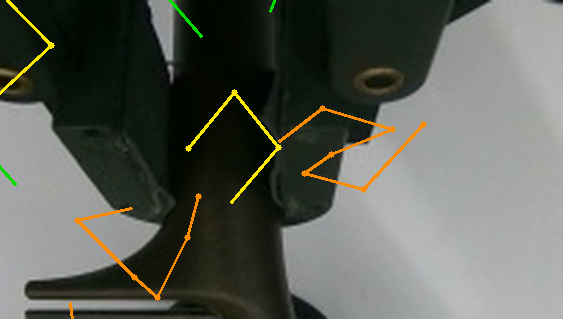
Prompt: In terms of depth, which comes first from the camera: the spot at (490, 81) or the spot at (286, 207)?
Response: spot at (286, 207)

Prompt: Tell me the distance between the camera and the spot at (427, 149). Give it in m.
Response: 0.20

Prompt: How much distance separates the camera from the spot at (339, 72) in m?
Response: 0.07

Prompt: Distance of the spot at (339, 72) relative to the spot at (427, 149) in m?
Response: 0.14

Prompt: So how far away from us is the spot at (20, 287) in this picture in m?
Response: 0.25

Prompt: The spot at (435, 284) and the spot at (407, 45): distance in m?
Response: 0.18

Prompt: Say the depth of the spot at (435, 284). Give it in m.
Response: 0.23

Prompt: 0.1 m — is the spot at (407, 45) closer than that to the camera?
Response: Yep

